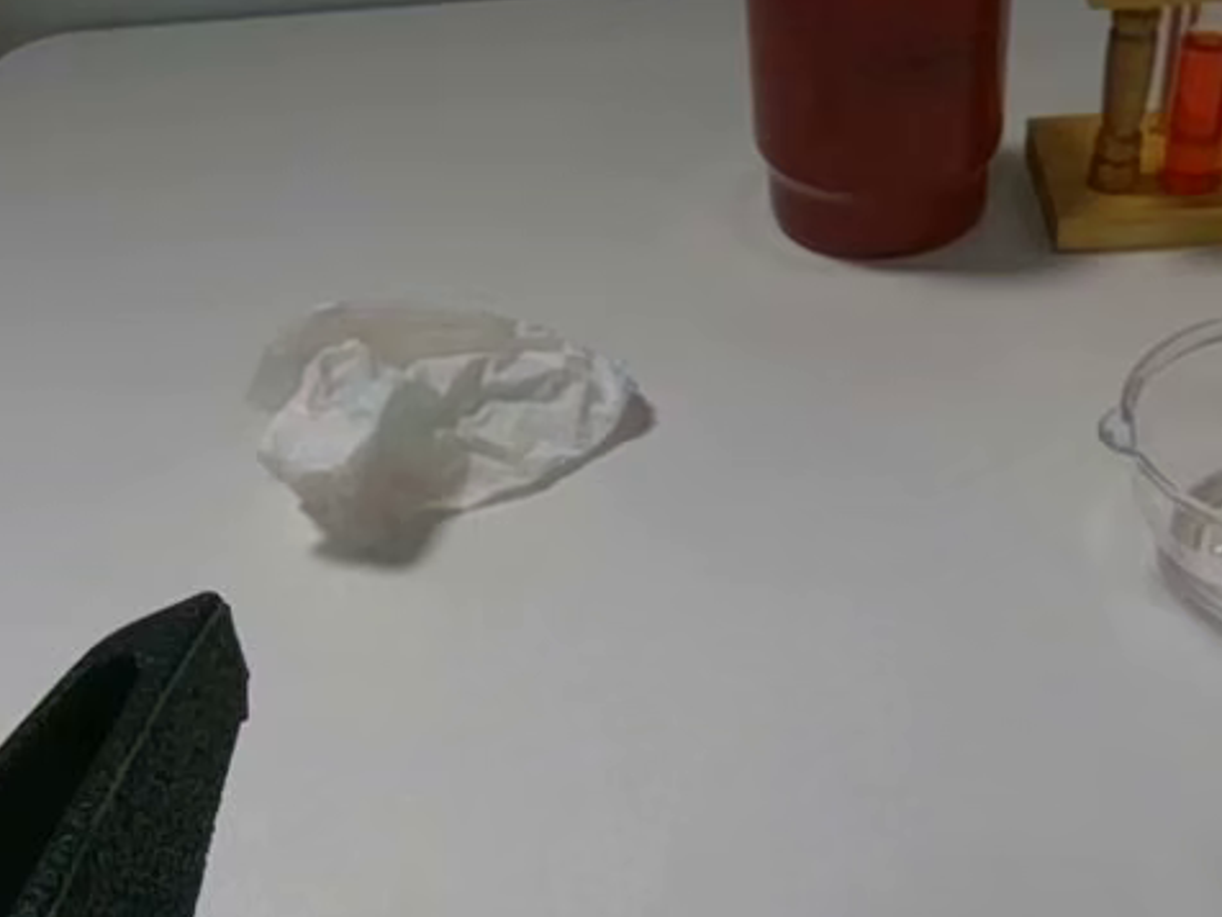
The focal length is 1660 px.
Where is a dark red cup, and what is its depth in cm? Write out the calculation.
Pixel: (856, 147)
Endpoints: (750, 68), (1002, 68)
Apparent size = 1002 − 750 = 252 px
Real size ≈ 7.4 cm
Distance from the camera = focal length × real size ÷ apparent size = 1660 × 7.4 ÷ 252 = 48.7 cm
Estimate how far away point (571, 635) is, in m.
0.41
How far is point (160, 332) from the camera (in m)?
0.52
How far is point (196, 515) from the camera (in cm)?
45.3
